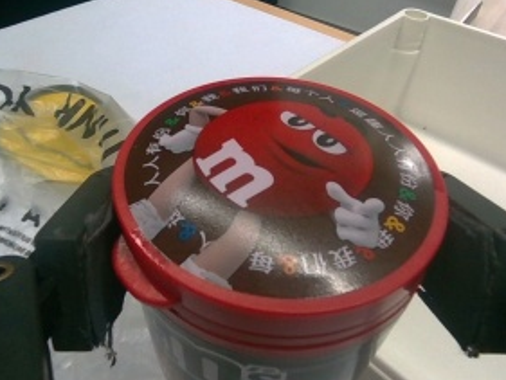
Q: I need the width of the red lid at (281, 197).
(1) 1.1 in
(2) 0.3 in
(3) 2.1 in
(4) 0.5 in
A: (3)
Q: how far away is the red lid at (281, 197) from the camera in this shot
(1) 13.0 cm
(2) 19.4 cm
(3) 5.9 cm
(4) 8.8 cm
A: (3)
